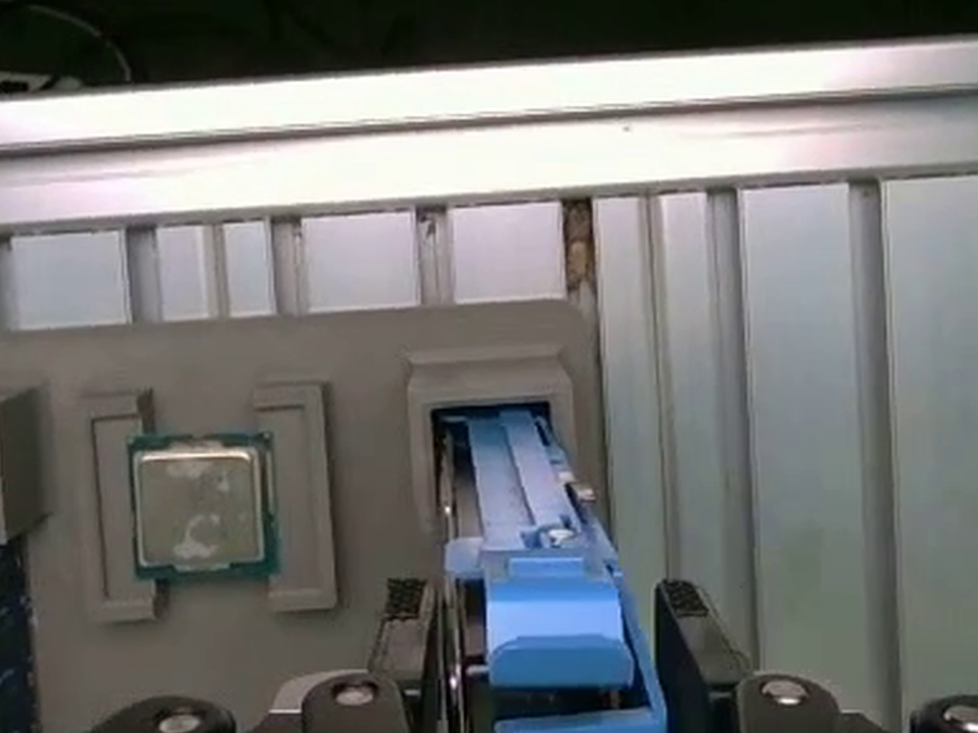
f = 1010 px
**the processor chip broader than 8.3 centimetres
(Y/N)**
N.

**How far is the grey holder plate from me, looking through this camera?**
Approximately 26.5 centimetres.

**Does the disk or the processor chip sit farther from the camera?**
The processor chip.

